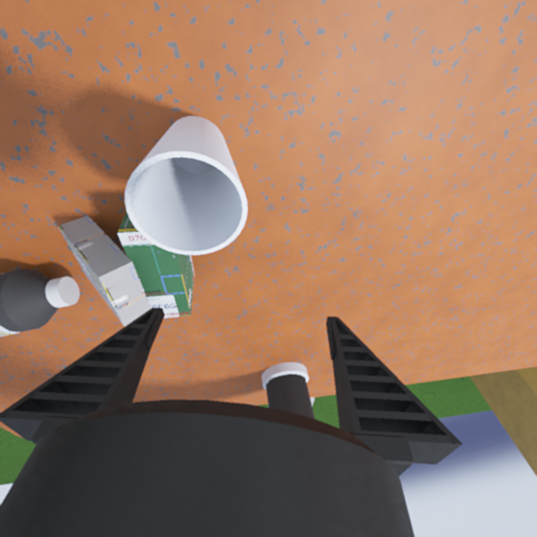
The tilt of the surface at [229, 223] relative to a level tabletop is 84°.
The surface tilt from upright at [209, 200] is 6°.
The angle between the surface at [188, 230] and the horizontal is 84°.
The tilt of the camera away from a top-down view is 44°.
